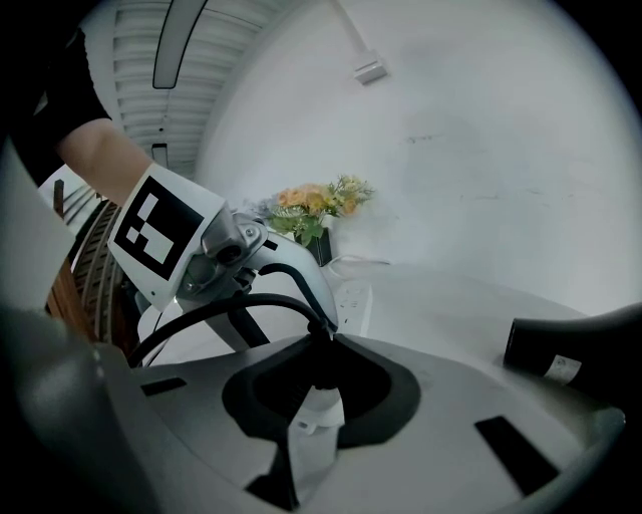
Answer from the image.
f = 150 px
[request] For this image, is the camera closer to the long white plastic power strip near (354,298) or not, when compared with the spot at pixel (257,195)?
[reply] Yes.
[request] Distance of the spot at pixel (334,276) from the lens?
[reply] 42.5 centimeters.
[request] What depth would a depth sensor at the camera report for the spot at pixel (256,248)?
[reply] 11.8 centimeters.
[request] What's the depth to the spot at pixel (272,215)?
[reply] 43.0 centimeters.
[request] From the camera, how far is the spot at pixel (395,172)?
[reply] 34.5 centimeters.
